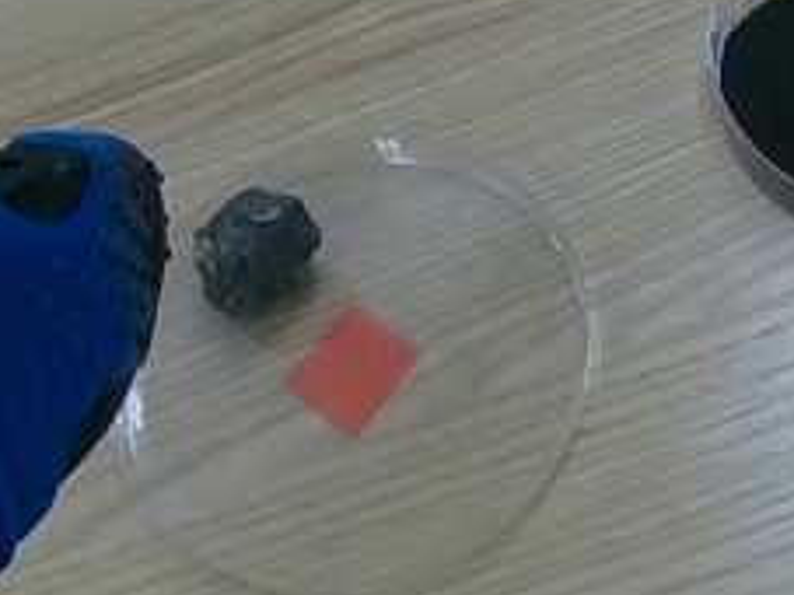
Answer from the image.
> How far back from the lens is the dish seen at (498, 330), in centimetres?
26.2
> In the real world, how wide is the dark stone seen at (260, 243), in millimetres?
26
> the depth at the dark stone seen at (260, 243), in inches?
10.2
